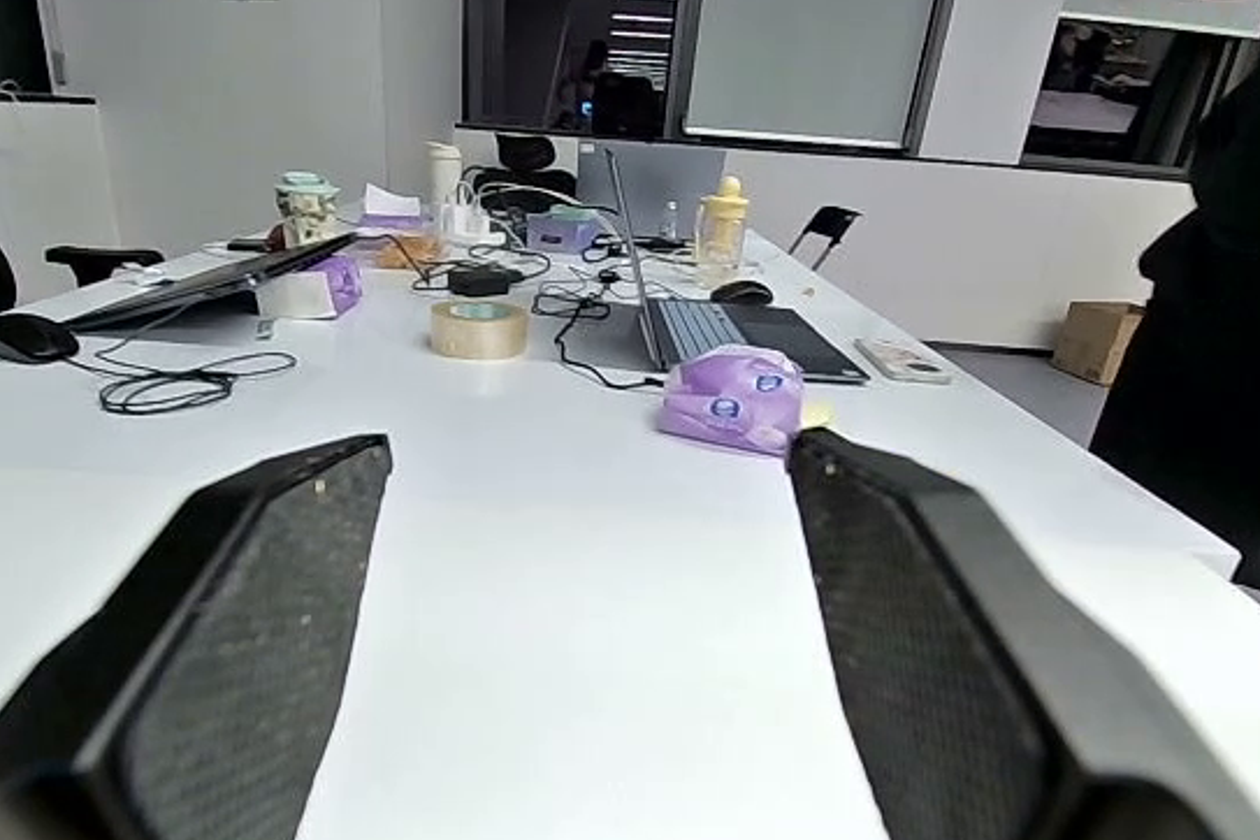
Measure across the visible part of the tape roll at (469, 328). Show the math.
Actual size ≈ 10.2 cm
Opposite edges: (432, 330), (525, 330)
Apparent size = 525 − 432 = 93 px
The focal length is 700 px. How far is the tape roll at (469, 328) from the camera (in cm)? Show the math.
Distance from the camera = focal length × actual size / apparent size = 700 × 10.2 / 93 = 76.8 cm
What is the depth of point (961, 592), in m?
0.061
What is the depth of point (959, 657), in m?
0.060
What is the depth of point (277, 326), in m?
0.829
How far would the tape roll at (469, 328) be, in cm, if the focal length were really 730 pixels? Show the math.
Distance from the camera = focal length × actual size / apparent size = 730 × 10.2 / 93 = 80.1 cm
